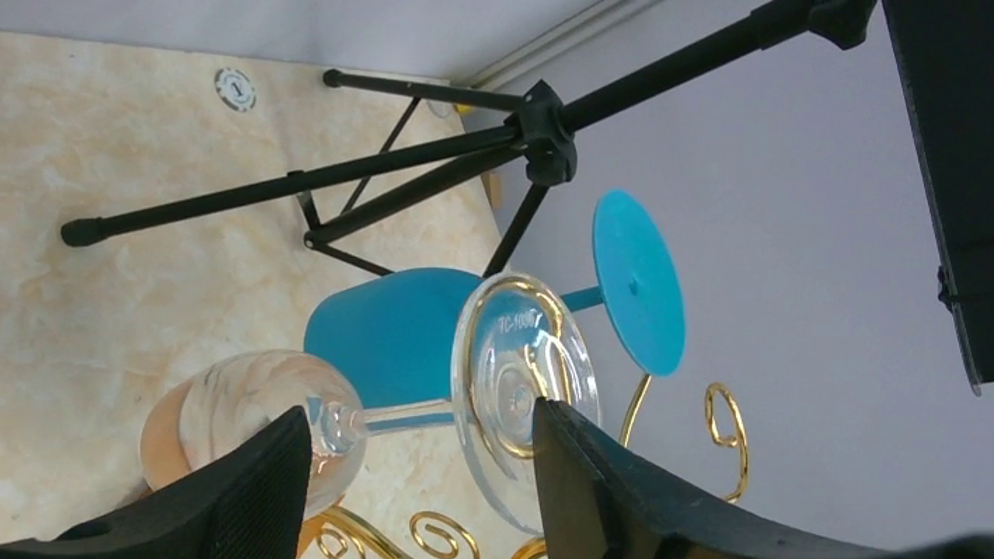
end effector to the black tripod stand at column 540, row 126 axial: 265 mm.
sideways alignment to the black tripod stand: Right: 70 mm.
